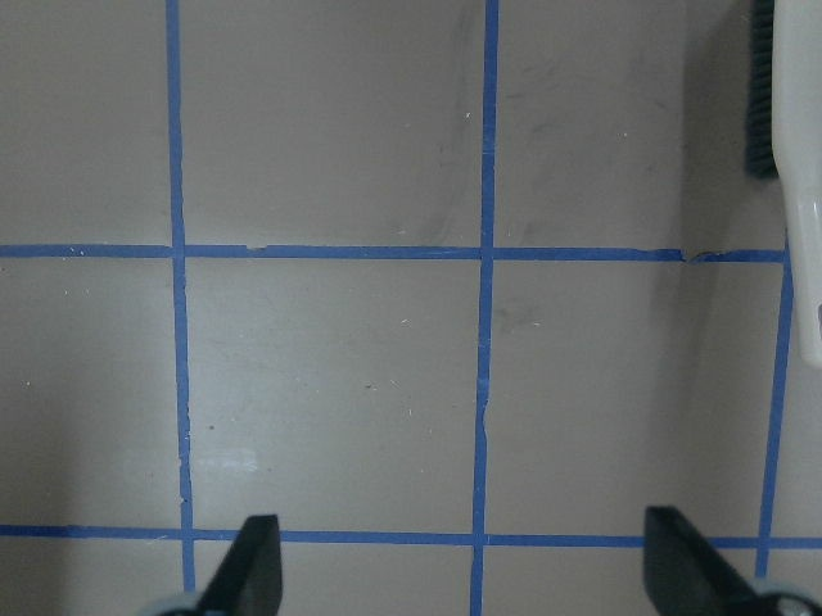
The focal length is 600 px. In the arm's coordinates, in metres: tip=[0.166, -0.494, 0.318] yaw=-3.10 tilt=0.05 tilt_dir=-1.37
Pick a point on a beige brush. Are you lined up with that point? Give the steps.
Beige brush: at (796, 167)
Spot straight below the gripper: (435, 360)
Offset right in the image: about 0.250 m
Offset up in the image: about 0.136 m
Image right, in the arm's axes = (cos(yaw), sin(yaw)) = (cos(-3.10), sin(-3.10)) = (-0.999, -0.042)
Image up, in the arm's axes = (-sin(yaw), cos(yaw)) = (0.042, -0.999)
Move = offset right * image right + offset up * image up = 0.250 * (-0.999, -0.042) + 0.136 * (0.042, -0.999) = (-0.244, -0.146) m
Target = tip + move = (0.166, -0.494) + (-0.244, -0.146) = (-0.078, -0.640) m
Length of the move = sqrt((-0.244)^2 + (-0.146)^2) = 0.284 m
Lined up (within 0.02 m)? 0.284 >= 0.02, so no
